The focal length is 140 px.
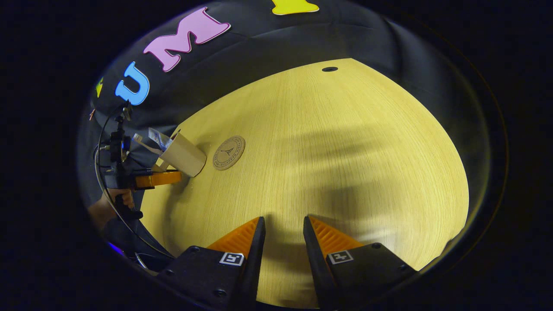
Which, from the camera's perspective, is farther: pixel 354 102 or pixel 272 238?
pixel 354 102

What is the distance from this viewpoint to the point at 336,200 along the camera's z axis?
0.141 m

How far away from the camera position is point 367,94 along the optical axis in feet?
0.678

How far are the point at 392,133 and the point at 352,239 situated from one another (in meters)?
0.170

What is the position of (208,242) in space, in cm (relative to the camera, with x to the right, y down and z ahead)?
(-11.9, 16.2, 17.7)

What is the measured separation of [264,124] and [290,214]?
0.206 m

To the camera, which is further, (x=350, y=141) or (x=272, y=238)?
(x=350, y=141)

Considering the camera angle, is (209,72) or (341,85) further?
(209,72)

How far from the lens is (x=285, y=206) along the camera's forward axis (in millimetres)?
165

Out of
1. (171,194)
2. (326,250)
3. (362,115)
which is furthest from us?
(171,194)

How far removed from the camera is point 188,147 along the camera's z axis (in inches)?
10.30

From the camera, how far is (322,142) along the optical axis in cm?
19.5

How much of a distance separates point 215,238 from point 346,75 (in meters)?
0.497

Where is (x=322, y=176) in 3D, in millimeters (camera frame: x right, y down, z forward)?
(57, 25, 166)

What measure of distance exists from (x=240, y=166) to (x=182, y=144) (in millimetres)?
147

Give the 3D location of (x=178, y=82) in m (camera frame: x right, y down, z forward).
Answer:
(-0.446, -0.397, 0.414)

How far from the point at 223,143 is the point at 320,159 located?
0.755 feet

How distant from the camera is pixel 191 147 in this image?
26.9 centimetres

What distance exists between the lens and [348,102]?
21.6 centimetres

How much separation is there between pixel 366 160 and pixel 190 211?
33.6 centimetres

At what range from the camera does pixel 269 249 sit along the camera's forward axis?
0.452 feet

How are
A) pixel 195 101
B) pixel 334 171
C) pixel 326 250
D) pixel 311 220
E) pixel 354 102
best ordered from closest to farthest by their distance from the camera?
pixel 326 250, pixel 311 220, pixel 334 171, pixel 354 102, pixel 195 101

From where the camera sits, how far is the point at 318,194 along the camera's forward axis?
15.6 centimetres
